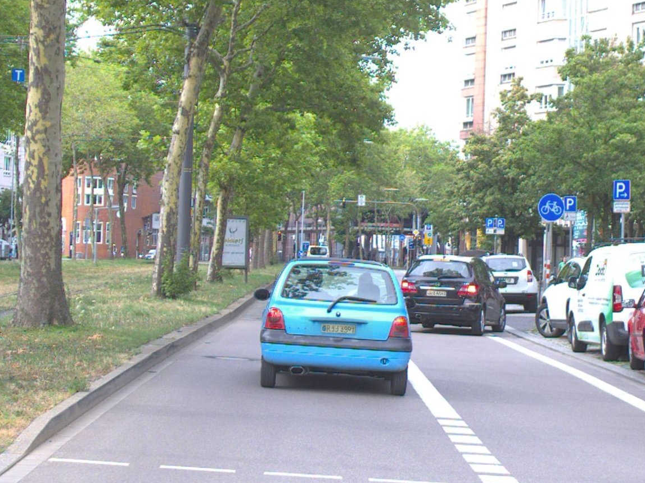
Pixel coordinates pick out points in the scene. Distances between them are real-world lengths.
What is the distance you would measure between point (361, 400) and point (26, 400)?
4.57 meters

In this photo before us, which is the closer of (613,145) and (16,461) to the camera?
(16,461)

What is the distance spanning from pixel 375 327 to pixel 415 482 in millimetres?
6276

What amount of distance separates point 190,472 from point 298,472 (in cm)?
82

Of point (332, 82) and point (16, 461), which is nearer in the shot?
point (16, 461)

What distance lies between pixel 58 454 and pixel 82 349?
9085 millimetres

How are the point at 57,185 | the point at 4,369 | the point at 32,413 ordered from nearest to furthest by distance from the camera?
the point at 32,413 < the point at 4,369 < the point at 57,185

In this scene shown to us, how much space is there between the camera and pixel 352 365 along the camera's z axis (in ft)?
63.3

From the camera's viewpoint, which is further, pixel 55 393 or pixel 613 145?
pixel 613 145

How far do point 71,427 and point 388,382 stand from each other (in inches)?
244

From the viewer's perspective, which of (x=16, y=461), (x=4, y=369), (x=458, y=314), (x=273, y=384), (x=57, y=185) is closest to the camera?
(x=16, y=461)

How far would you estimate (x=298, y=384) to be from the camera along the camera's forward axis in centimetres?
2111

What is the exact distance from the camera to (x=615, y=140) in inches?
2225

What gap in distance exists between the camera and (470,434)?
16.8 metres

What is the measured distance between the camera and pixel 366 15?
147 feet

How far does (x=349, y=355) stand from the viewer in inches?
760

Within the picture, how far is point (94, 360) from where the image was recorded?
20287 mm

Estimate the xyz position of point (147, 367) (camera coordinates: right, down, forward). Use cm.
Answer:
(-185, 133, 2042)

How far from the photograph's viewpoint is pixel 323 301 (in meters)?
20.5

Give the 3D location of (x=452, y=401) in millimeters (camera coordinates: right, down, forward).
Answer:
(1362, 1666, 20149)

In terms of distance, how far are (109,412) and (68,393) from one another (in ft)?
1.39

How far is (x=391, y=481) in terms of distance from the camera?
43.4 feet

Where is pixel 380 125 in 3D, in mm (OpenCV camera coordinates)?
(2303, -4578, 76312)
